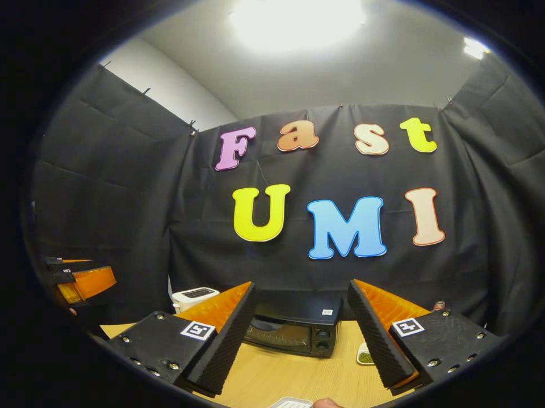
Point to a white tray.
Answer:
[291,403]

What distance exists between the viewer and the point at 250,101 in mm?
2301

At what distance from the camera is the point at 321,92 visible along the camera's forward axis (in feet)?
6.439

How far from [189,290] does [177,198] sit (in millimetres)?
704

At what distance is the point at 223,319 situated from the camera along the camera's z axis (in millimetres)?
86

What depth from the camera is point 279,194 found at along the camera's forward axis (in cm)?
89.3

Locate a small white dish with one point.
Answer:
(365,357)

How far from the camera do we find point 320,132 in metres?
0.929

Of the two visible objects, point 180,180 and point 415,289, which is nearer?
point 415,289

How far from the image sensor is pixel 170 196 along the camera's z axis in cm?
111.5

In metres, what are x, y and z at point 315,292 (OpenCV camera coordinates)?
(0.172, 0.431, 0.680)

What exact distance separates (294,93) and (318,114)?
5.079 ft

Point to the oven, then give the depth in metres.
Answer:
[295,330], 0.370 metres

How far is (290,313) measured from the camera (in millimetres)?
429

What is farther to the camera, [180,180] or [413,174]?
[180,180]

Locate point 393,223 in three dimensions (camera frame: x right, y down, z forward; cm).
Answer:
(50.4, 9.3, 64.0)

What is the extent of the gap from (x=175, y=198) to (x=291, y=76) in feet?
6.892

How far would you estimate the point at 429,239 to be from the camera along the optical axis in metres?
0.541

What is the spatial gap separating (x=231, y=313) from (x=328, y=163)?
877mm

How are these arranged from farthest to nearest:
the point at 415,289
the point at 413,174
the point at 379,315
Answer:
the point at 413,174
the point at 415,289
the point at 379,315
